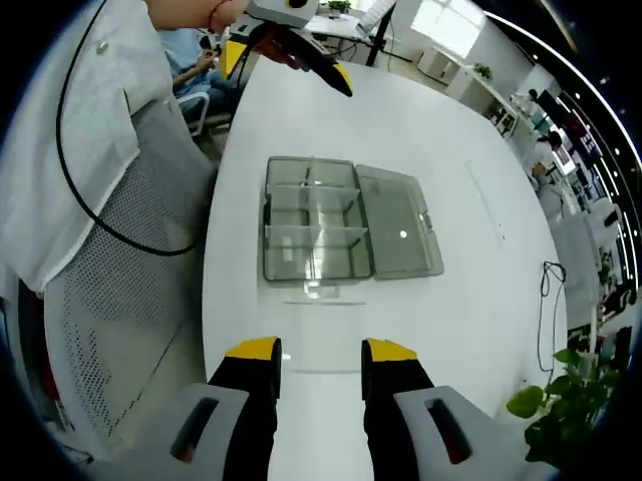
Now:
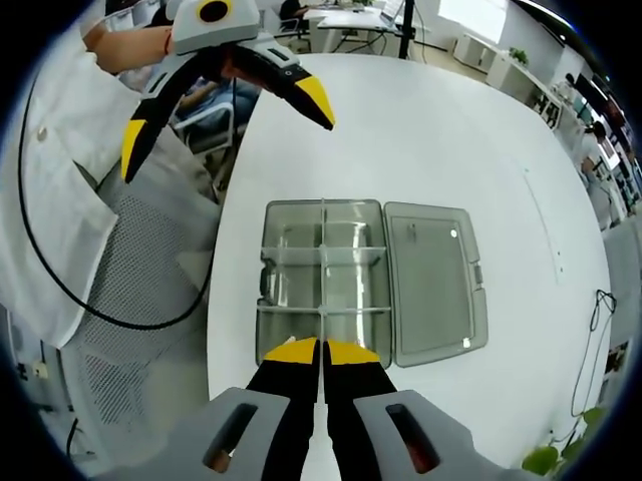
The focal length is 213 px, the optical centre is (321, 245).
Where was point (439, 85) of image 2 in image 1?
[400, 91]
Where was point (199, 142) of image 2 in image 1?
hidden
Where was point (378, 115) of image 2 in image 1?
[347, 110]
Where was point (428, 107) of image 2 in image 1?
[388, 107]
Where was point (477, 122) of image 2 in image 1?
[430, 122]
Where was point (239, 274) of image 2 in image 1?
[235, 217]
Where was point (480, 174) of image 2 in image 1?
[428, 159]
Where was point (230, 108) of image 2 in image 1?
[205, 97]
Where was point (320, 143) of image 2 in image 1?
[301, 126]
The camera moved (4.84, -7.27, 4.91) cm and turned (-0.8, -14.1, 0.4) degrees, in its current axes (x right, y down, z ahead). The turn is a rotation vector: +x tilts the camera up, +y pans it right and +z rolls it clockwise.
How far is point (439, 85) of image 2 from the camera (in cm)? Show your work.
In image 1: (400, 91)
Lens distortion: too large to triangulate
Depth: about 39.3 cm
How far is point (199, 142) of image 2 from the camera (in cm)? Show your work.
In image 1: hidden, so can't triangulate
Depth: about 81.2 cm
